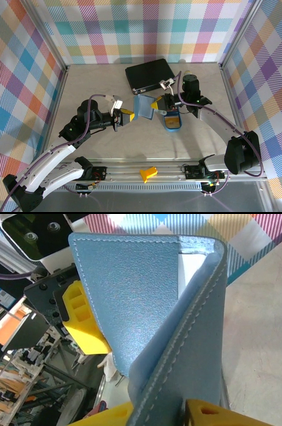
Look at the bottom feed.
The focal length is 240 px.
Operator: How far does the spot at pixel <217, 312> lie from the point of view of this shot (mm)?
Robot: 99
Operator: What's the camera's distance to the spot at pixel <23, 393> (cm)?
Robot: 318
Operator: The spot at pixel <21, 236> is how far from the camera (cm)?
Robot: 18
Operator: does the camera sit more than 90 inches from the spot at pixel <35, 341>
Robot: nope
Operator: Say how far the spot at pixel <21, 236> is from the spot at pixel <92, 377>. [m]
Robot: 3.58
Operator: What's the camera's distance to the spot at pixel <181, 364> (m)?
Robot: 0.08
